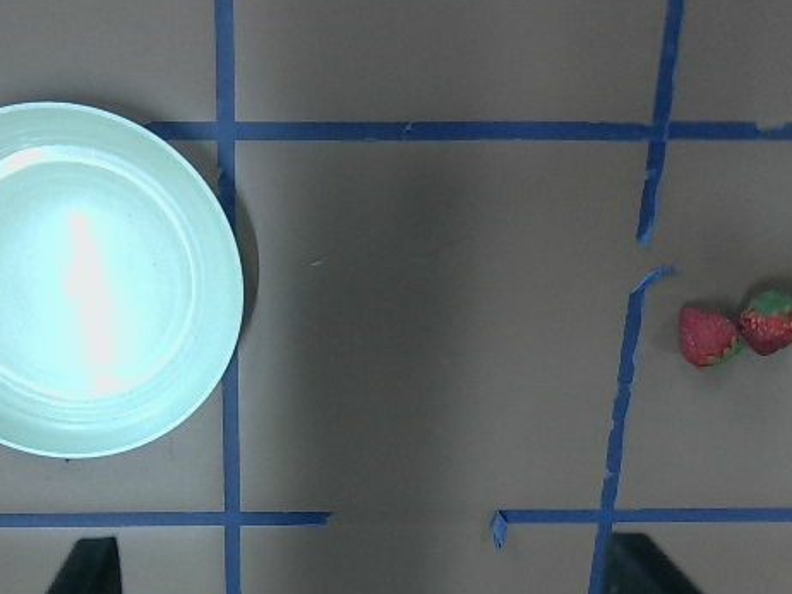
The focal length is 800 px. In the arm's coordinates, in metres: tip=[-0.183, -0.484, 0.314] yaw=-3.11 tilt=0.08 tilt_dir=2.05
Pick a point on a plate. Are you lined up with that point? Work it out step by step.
Plate: pixel (60, 273)
Where the gripper would land: (315, 277)
Gap right in the picture ≈ -0.145 m
Gap up in the picture ≈ 0.007 m
Picture right, in the arm's axes = (cos(yaw), sin(yaw)) = (cos(-3.11), sin(-3.11)) = (-1.000, -0.032)
Picture up, in the arm's axes = (-sin(yaw), cos(yaw)) = (0.032, -1.000)
Move = gap right × picture right + gap up × picture up = -0.145 × (-1.000, -0.032) + 0.007 × (0.032, -1.000) = (0.145, -0.002) m
Goal = tip + move = (-0.183, -0.484) + (0.145, -0.002) = (-0.038, -0.486) m
Length of the move = √(0.145² + (-0.002)²) = 0.145 m
Lined up (within 0.02 m)? 0.145 ≥ 0.02, so no
